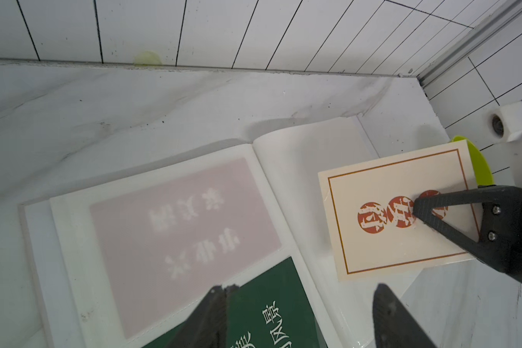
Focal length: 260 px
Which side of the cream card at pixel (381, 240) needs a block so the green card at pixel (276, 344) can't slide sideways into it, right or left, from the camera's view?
left
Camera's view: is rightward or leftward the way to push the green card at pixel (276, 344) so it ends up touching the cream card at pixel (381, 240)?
rightward
